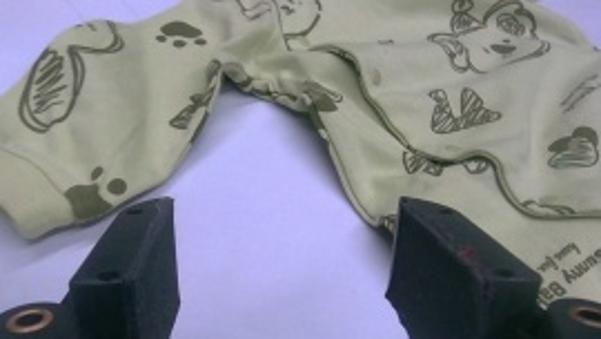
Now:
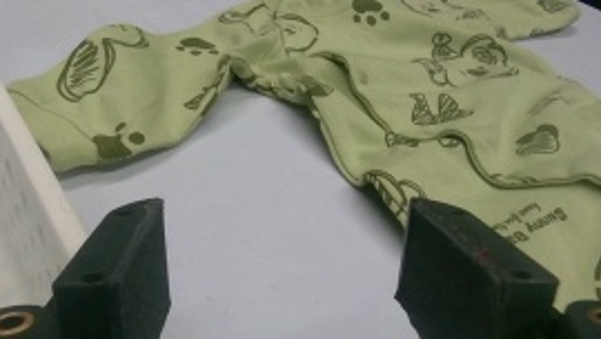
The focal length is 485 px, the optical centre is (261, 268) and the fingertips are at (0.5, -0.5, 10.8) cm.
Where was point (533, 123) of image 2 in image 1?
[567, 123]
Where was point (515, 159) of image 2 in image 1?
[548, 174]
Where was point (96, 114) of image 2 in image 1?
[68, 153]
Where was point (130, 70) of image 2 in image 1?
[103, 88]
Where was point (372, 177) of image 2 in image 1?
[390, 217]
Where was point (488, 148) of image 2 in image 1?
[519, 166]
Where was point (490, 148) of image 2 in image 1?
[521, 165]
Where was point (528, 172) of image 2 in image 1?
[565, 199]
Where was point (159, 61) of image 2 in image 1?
[137, 63]
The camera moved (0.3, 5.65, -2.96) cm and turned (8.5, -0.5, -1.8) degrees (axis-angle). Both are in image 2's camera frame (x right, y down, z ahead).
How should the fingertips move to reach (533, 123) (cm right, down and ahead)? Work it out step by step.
In image 1: (567, 123)
Lens distortion: small
Without the rotation = (567, 123) rotated by (-8.5, 0.5, 1.8) degrees = (567, 207)
Shift in y = 207 - 123 = 84 px
Pixels from centre = 207 - 268 = -61 px
Depth = (focal length × move down - pixels from centre × move ahead) / shift = (485 × 5.65 - (-61) × (-2.96)) / 84 = (2740.25 - 180.56) / 84 = 2559.69 / 84 = 30.5 cm
Right of the camera ≈ 17.3 cm
Down from the camera ≈ -9.2 cm
Offset = (right, down, depth) - fingertips = (17.3, -9.2, 30.5) - (0.5, -0.5, 10.8) = (16.8, -8.7, 19.7) cm
Would closing now pinch that exact spot? no
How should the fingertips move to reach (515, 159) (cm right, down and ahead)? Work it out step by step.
In image 1: (548, 174)
Lens distortion: small
Without the rotation = (548, 174) rotated by (-8.5, 0.5, 1.8) degrees = (551, 256)
Shift in y = 256 - 159 = 97 px
Pixels from centre = 256 - 268 = -12 px
Depth = (focal length × move down - pixels from centre × move ahead) / shift = (485 × 5.65 - (-12) × (-2.96)) / 97 = (2740.25 - 35.52) / 97 = 2704.73 / 97 = 27.9 cm
Right of the camera ≈ 14.8 cm
Down from the camera ≈ -6.3 cm
Offset = (right, down, depth) - fingertips = (14.8, -6.3, 27.9) - (0.5, -0.5, 10.8) = (14.3, -5.8, 17.1) cm
Would closing now pinch that exact spot? no
